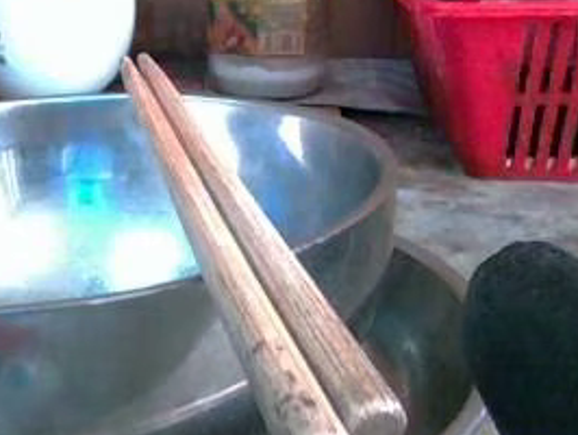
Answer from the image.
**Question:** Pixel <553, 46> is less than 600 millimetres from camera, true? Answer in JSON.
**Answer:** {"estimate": true}

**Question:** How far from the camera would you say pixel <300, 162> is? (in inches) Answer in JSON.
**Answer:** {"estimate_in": 8.8}

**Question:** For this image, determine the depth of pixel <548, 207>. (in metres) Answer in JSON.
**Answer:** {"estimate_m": 0.385}

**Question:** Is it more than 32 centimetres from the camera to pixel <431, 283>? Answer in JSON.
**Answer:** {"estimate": false}

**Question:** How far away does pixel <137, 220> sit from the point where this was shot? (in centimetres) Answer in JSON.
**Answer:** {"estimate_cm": 22.3}

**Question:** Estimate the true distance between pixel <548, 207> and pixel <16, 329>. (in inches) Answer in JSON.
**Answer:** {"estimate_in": 11.7}

